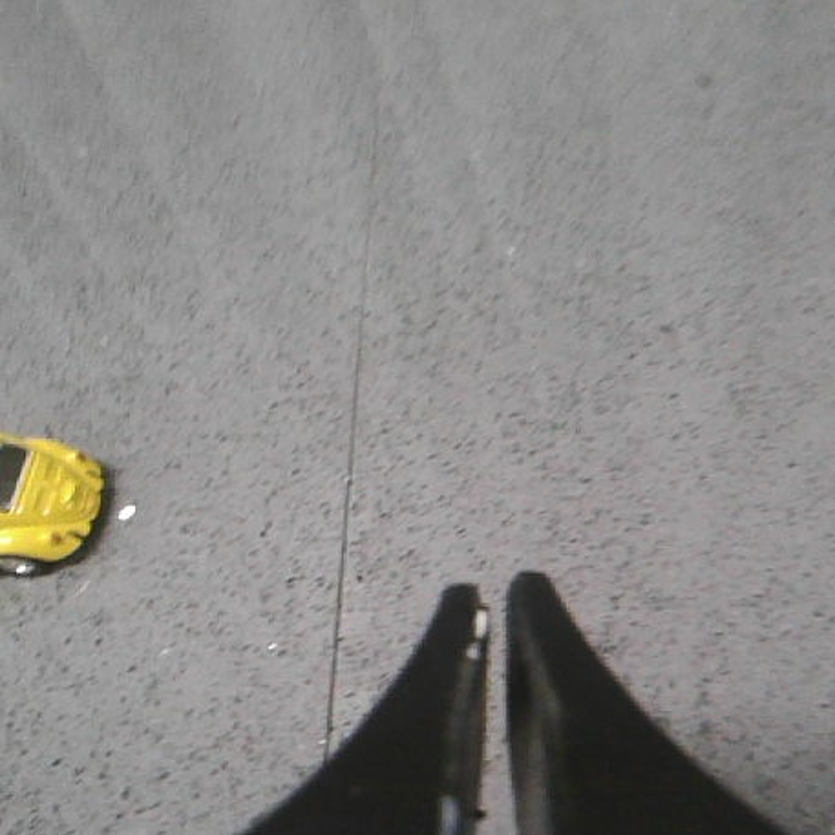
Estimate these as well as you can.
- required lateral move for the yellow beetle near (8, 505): Left
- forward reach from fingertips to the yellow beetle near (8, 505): 16.9 centimeters
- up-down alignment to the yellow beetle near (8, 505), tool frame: Down: 6.6 centimeters
